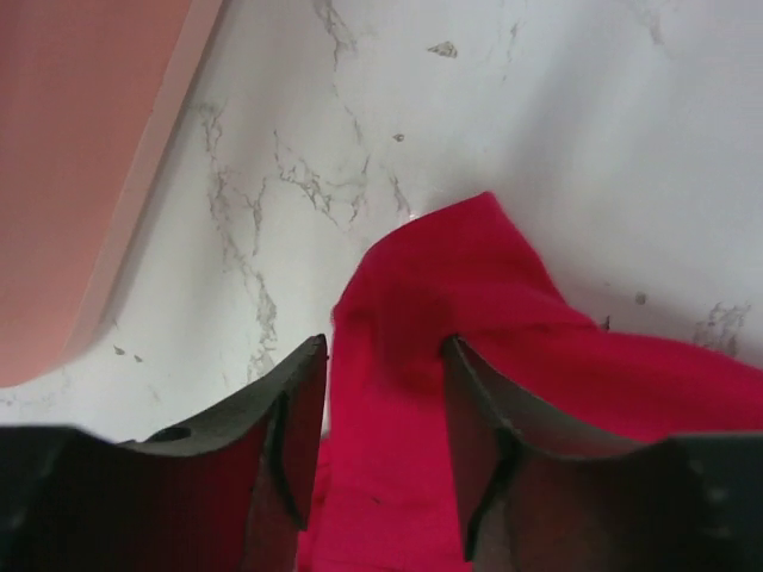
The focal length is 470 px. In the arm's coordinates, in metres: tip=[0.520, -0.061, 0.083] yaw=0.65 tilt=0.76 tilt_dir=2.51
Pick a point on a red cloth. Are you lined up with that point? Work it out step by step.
Red cloth: pixel (457, 271)
Where the gripper would land if lowered straight down: (404, 325)
Offset right in the picture ≈ 0.018 m
Offset up in the picture ≈ 0.020 m
Picture right, in the arm's axes = (cos(yaw), sin(yaw)) = (cos(0.65), sin(0.65)) = (0.796, 0.605)
Picture up, in the arm's axes = (-sin(yaw), cos(yaw)) = (-0.605, 0.796)
Move = offset right * picture right + offset up * picture up = 0.018 * (0.796, 0.605) + 0.020 * (-0.605, 0.796) = (0.002, 0.027) m
Target = tip + move = (0.520, -0.061) + (0.002, 0.027) = (0.522, -0.034) m
Length of the move = sqrt(0.002^2 + 0.027^2) = 0.027 m
Lined up (within 0.02 m)? 0.027 >= 0.02, so no
